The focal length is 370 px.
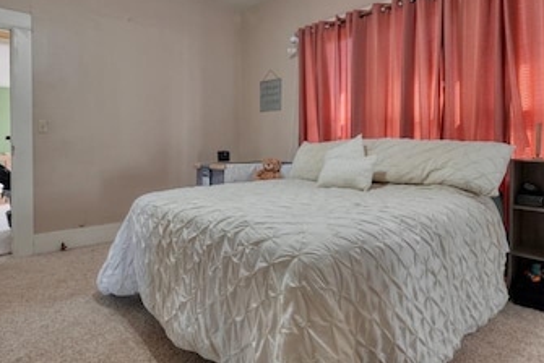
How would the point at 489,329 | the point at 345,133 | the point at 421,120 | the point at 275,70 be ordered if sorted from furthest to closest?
the point at 275,70 > the point at 345,133 > the point at 421,120 > the point at 489,329

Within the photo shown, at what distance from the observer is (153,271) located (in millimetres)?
1909

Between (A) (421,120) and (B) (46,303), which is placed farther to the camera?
(A) (421,120)

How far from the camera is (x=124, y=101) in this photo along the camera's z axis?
12.3 ft

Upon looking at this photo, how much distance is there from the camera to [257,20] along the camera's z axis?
14.2 ft

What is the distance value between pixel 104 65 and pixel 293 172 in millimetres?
2192

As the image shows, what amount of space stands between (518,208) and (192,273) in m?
2.01

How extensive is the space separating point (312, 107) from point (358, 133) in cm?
61

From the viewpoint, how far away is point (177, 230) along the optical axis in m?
1.70

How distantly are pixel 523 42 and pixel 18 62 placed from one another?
3.87 m

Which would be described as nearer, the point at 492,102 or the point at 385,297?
the point at 385,297

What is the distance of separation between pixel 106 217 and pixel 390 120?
9.44 ft

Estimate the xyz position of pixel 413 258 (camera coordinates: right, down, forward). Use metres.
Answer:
(0.54, 0.29, 1.47)

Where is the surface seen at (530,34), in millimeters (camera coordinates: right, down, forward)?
(1617, -936, 2339)

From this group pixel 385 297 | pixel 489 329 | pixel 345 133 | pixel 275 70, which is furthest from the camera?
pixel 275 70

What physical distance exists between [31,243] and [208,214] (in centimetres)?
253

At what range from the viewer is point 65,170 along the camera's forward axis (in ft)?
11.4

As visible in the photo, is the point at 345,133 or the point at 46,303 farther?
the point at 345,133

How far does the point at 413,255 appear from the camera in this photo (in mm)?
1476

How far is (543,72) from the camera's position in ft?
7.58

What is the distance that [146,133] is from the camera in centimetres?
396

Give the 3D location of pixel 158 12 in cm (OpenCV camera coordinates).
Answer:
(-124, -185, 386)

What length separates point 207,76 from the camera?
14.2 feet
